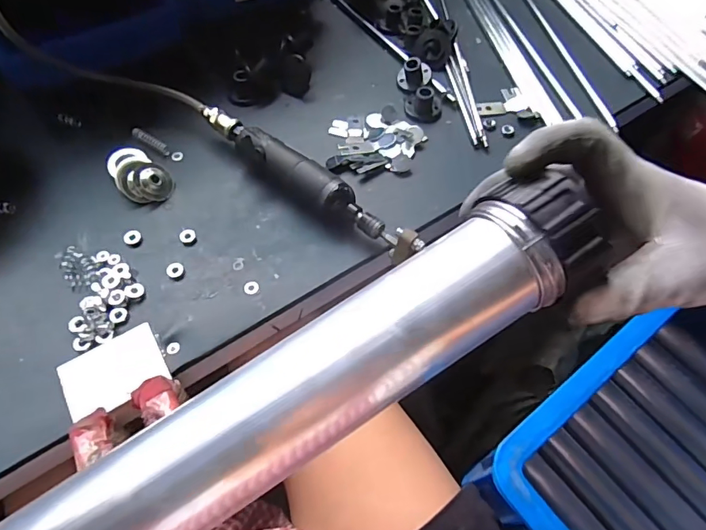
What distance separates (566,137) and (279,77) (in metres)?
0.413

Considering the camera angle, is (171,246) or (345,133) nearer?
(171,246)

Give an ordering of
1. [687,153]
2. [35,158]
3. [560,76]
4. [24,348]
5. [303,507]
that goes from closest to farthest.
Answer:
1. [24,348]
2. [303,507]
3. [35,158]
4. [560,76]
5. [687,153]

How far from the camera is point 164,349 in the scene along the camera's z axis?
0.378 meters

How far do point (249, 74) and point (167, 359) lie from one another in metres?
0.340

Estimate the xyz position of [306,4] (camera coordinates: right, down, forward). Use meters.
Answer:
(-0.066, -0.373, 0.647)

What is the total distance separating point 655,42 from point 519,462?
596 millimetres

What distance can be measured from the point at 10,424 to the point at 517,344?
2.258 feet

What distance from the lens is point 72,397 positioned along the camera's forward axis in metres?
0.354

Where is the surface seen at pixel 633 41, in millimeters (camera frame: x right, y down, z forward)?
(391, -311, 629)

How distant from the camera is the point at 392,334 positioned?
192 millimetres

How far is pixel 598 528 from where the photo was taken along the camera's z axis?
2.128 ft

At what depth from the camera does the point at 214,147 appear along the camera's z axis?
50.2 centimetres

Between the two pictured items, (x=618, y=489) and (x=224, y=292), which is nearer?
(x=224, y=292)

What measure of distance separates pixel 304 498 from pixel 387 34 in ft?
1.888

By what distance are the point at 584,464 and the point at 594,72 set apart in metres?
0.567

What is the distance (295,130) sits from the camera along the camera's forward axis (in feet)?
1.706

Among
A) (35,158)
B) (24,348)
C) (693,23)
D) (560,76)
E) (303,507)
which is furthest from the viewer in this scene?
(693,23)

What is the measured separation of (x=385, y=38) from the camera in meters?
0.613

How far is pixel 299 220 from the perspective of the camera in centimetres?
44.9

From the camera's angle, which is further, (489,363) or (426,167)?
(489,363)

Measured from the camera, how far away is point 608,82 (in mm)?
594

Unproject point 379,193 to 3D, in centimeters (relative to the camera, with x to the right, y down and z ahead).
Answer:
(2.8, -7.6, 48.2)
